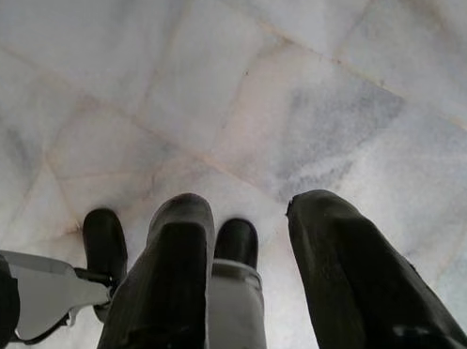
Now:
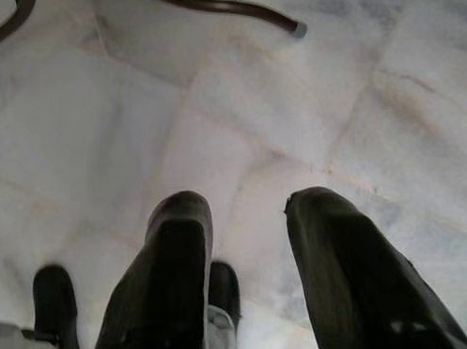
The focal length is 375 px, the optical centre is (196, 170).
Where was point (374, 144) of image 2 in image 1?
[386, 37]
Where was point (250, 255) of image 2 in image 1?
[252, 138]
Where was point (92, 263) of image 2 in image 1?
[95, 137]
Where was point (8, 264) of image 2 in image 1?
[12, 134]
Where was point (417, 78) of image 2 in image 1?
out of view
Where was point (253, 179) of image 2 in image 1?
[261, 65]
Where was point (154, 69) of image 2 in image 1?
out of view
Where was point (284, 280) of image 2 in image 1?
[283, 165]
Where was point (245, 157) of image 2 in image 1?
[256, 42]
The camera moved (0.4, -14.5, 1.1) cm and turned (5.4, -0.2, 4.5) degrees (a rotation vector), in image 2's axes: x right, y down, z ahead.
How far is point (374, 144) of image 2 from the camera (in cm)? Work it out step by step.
Same point in image 1: (386, 37)
Lens distortion: small
Without the rotation = (386, 37) rotated by (-5.4, 0.2, -4.5) degrees = (373, 61)
Shift in y = 61 − 144 = -83 px
Pixels from centre = 61 − 170 = -109 px
Depth = (focal length × move down − pixels from centre × move ahead) / shift = (375 × (-14.5) − (-109) × 1.1) / (-83) = (-5437.5 − (-119.9)) / (-83) = -5317.6 / (-83) = 64.1 cm
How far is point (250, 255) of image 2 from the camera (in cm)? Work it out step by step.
Same point in image 1: (252, 138)
Lens distortion: small
Without the rotation = (252, 138) rotated by (-5.4, 0.2, -4.5) degrees = (252, 169)
Shift in y = 169 − 255 = -86 px
Pixels from centre = 169 − 170 = -1 px
Depth = (focal length × move down − pixels from centre × move ahead) / shift = (375 × (-14.5) − (-1) × 1.1) / (-86) = (-5437.5 − (-1.1)) / (-86) = -5436.4 / (-86) = 63.2 cm
